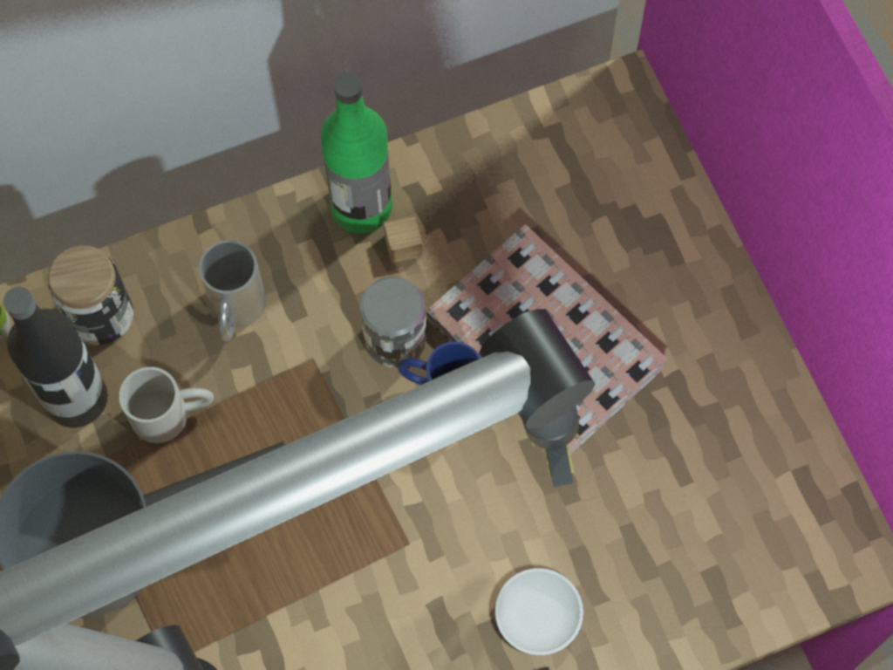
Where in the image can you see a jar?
(91,294)

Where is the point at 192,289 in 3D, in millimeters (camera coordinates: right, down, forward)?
(-309, -56, 2163)

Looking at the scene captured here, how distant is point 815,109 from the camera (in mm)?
1800

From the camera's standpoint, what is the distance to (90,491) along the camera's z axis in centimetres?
206.4

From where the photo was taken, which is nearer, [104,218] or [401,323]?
[401,323]

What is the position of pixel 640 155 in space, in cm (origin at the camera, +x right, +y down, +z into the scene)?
(24.2, -22.4, 222.6)

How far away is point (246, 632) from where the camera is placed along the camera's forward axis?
2.009 metres

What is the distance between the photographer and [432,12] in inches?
86.84

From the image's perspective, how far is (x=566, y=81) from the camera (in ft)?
7.432

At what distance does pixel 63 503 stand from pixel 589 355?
63.5cm

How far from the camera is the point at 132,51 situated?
2022 mm

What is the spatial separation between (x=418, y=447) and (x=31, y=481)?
2.092ft

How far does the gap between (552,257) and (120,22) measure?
57.7cm

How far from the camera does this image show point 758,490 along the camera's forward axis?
2.067 m

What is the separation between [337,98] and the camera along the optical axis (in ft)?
6.333

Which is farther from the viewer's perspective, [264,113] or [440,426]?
[264,113]

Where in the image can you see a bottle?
(54, 361)

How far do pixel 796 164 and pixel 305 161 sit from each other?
30.25 inches

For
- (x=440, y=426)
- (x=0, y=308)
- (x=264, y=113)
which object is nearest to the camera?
(x=440, y=426)
